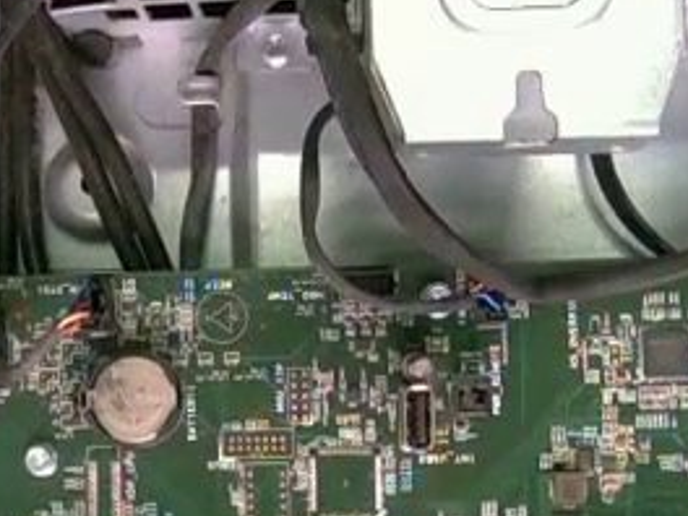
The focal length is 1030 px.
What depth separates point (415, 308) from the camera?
24.0 centimetres

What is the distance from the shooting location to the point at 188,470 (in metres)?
0.24

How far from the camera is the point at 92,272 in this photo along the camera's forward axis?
0.26 metres

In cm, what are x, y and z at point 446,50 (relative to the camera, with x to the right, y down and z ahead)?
(1.6, -3.2, 16.5)

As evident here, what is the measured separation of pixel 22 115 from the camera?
0.856 ft

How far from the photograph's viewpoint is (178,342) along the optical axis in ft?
0.79

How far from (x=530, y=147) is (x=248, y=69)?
0.11m

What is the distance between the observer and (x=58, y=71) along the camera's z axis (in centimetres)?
25.3

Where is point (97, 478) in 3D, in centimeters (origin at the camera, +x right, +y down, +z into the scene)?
(-5.8, 5.2, 23.8)

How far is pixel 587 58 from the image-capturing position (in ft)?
0.54

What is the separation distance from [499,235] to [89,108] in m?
0.10

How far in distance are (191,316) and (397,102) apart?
3.82 inches

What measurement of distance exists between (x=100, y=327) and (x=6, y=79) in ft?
0.23

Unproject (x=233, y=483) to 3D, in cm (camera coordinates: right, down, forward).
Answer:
(-2.6, 5.3, 23.7)

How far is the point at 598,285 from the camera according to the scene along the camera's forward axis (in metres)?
0.23

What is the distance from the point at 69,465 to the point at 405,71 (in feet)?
0.43

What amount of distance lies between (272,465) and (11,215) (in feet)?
0.30

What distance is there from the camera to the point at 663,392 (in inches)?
9.45
